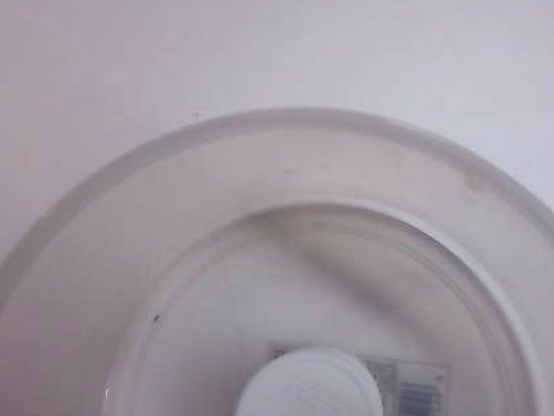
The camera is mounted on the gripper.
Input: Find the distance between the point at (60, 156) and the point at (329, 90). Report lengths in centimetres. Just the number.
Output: 10.2
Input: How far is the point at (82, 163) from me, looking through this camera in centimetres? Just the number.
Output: 22.7
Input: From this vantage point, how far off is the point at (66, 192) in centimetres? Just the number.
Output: 22.5
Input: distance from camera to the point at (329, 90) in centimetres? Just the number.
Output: 21.7
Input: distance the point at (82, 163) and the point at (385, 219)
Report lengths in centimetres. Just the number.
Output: 11.2
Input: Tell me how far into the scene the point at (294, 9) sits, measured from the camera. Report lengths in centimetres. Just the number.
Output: 22.5
